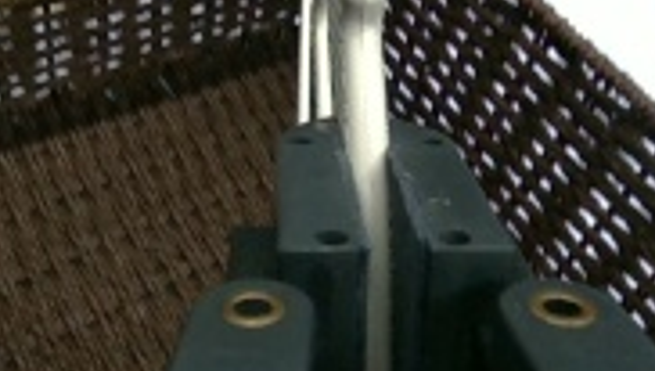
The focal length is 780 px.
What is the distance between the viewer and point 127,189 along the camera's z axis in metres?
0.329

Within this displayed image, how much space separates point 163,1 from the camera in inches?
13.37

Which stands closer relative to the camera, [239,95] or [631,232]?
[631,232]

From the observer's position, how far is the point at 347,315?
0.081 metres

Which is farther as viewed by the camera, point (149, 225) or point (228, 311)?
point (149, 225)

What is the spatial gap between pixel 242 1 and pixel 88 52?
0.078 metres

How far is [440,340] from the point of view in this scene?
82 millimetres

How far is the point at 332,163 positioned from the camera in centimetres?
9.9

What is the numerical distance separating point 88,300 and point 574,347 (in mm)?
257

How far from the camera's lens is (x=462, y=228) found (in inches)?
3.27

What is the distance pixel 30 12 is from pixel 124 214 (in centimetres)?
9.0

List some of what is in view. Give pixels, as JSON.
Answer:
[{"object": "cream plastic hanger", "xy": [354, 30]}]

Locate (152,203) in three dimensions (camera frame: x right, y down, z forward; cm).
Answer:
(-7.4, 0.7, 32.8)

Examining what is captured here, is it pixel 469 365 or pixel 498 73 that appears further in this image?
pixel 498 73

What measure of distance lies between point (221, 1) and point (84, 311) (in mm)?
156

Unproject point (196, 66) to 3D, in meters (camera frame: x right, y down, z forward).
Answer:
(-0.064, -0.058, 0.376)

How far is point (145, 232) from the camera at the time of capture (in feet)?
1.049

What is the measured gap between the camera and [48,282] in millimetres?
298
